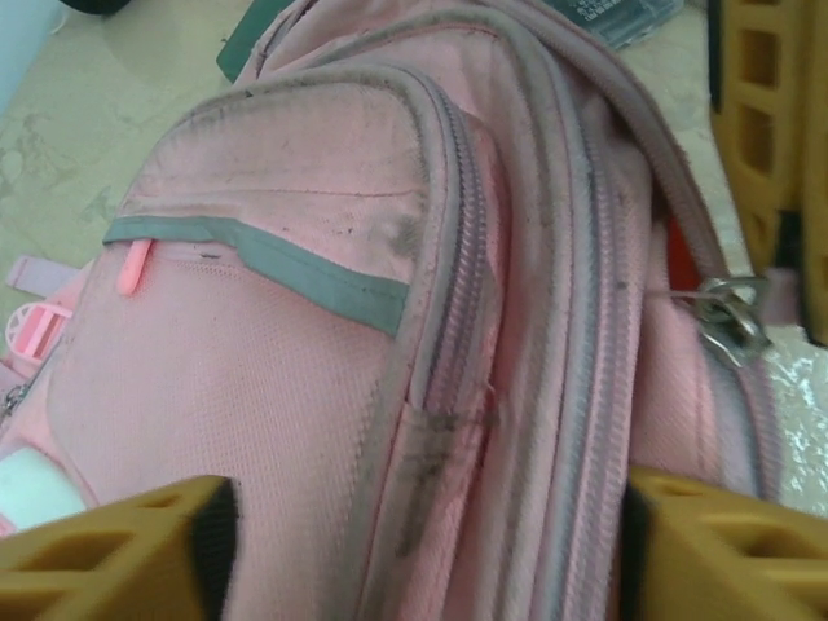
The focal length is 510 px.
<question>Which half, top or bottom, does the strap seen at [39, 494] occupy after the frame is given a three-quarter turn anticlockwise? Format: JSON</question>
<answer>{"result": "top"}</answer>
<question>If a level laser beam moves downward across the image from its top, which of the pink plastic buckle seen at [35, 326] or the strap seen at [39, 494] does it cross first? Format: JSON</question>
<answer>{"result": "the pink plastic buckle"}</answer>
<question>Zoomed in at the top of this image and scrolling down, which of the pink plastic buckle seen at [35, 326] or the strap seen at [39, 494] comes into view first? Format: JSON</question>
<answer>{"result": "the pink plastic buckle"}</answer>
